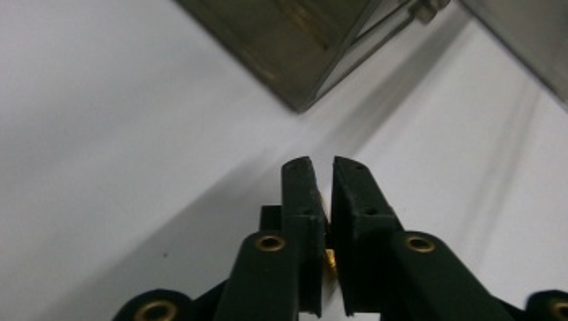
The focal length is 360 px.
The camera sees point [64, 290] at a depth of 9 centimeters.
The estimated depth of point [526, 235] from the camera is 17 centimeters.
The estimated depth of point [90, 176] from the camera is 11 centimeters.
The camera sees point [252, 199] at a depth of 12 centimeters.
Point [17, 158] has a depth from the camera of 10 centimeters.
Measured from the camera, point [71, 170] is 11 centimeters away.
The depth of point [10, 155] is 10 centimeters.
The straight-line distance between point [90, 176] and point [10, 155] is 2 centimeters.
